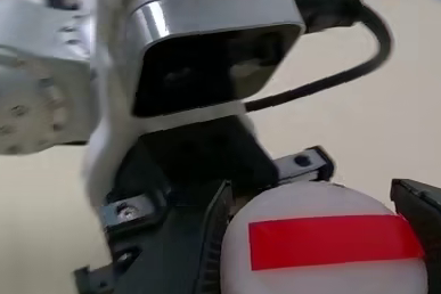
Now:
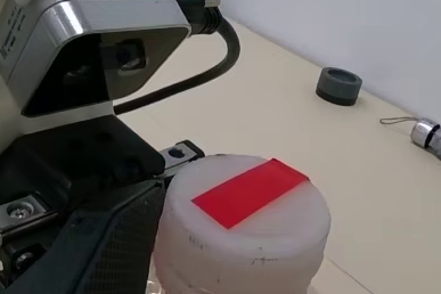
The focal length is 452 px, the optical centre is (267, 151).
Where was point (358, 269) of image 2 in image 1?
out of view
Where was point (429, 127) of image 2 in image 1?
out of view
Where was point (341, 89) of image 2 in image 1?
out of view
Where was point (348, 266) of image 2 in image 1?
out of view
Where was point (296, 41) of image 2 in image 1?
out of view
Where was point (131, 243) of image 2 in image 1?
on the gripper
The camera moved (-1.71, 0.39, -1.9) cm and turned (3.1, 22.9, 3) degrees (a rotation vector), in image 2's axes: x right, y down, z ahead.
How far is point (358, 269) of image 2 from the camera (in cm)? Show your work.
In image 1: out of view, so can't triangulate
Estimated depth: about 36.1 cm
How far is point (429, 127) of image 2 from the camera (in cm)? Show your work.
In image 1: out of view, so can't triangulate
Estimated depth: about 58.4 cm
